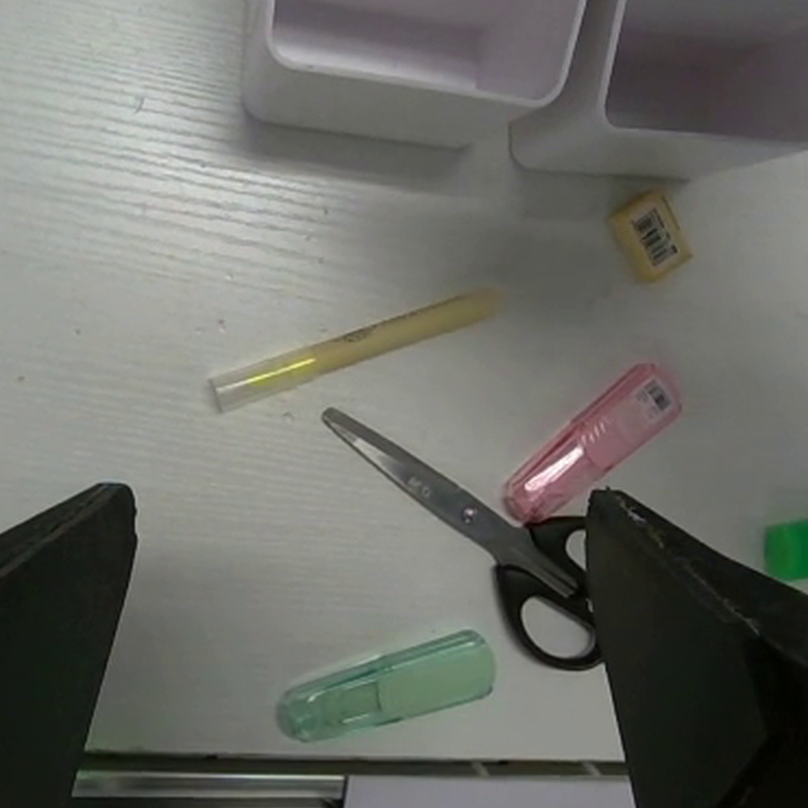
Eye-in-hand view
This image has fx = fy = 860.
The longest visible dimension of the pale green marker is 9 cm.
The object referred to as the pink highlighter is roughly 9 cm long.
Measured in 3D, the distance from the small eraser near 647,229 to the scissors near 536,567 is 15 cm.
